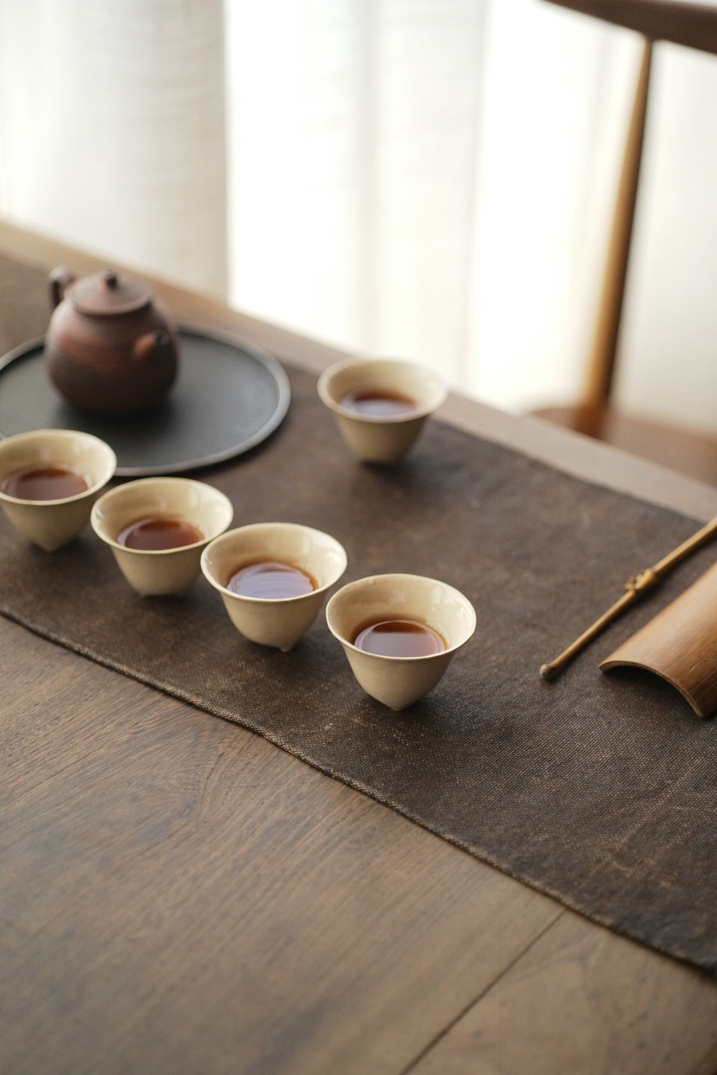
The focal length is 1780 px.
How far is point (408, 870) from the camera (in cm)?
78.0
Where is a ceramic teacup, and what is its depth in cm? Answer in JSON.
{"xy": [400, 608], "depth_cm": 87.4}
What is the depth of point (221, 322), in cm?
116.1
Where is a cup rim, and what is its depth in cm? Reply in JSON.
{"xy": [396, 578], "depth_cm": 87.4}
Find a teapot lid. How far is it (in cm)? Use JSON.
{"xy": [110, 293], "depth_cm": 101.9}
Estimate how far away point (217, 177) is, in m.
1.464
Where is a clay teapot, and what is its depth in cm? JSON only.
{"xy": [109, 342], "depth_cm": 101.0}
